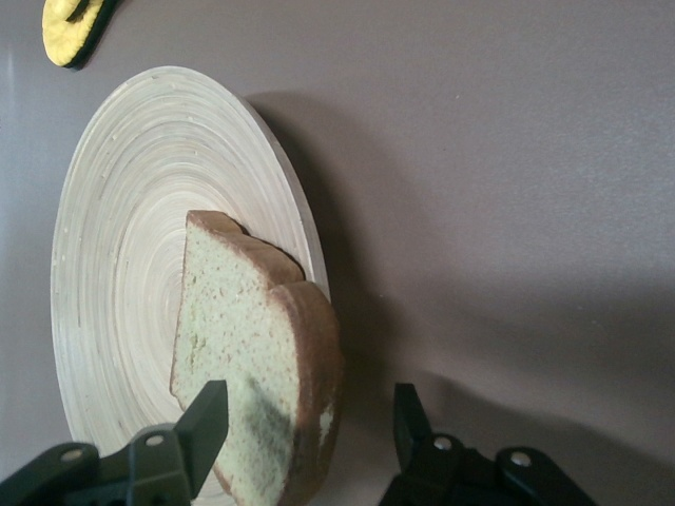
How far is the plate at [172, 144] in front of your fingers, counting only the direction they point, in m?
0.109 m
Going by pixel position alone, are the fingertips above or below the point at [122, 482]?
above
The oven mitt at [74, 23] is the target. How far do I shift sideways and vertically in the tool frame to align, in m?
0.242 m to the left, then 0.254 m up
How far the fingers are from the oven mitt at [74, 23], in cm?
43.6 cm
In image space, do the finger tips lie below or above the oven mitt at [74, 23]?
below
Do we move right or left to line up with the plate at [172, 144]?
left
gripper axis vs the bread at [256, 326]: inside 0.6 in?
no
